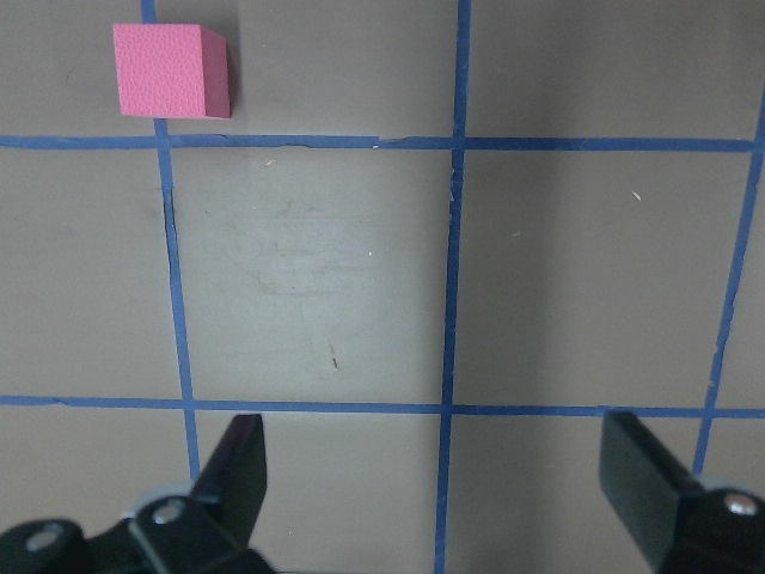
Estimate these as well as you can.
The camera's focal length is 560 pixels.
How much should the hand move in the plane normal to the approach direction to point right at the pinkish-red block at (171, 65)? Answer: 168 millimeters left, then 140 millimeters up
Distance from the jaw tips to the pinkish-red block at (171, 65) along the approach axis? Answer: 252 millimeters
